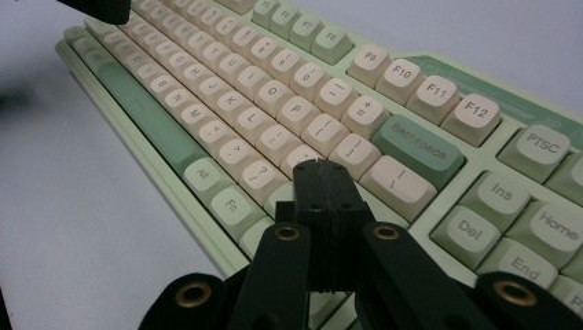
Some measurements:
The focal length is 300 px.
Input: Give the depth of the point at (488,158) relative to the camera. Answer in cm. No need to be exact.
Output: 13 cm.
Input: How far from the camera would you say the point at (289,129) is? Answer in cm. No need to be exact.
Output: 15 cm.
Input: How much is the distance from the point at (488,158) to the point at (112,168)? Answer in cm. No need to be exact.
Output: 21 cm.
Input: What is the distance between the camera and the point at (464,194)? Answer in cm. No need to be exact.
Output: 12 cm.
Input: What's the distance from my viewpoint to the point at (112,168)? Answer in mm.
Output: 190 mm.
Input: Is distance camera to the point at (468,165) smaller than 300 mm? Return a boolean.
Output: True
